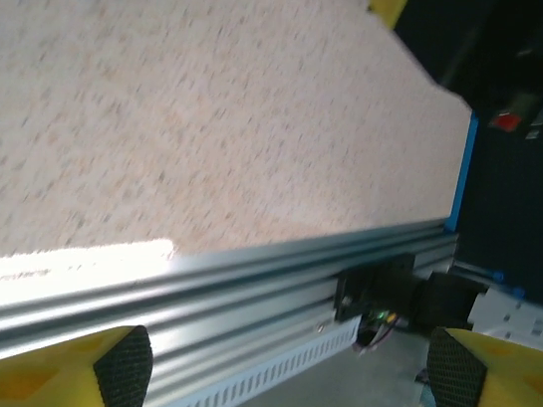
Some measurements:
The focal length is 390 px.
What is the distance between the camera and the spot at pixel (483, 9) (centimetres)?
It's roughly 14.2 centimetres from the lens.
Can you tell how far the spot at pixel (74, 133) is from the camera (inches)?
The spot at pixel (74, 133) sits about 9.3 inches away.
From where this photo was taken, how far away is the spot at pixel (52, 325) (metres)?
Somewhere near 0.255 metres.
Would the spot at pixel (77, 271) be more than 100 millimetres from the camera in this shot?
Yes.
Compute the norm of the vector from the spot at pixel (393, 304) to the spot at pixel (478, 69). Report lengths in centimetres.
Straight line: 40.9 centimetres.
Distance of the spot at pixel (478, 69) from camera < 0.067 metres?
No.
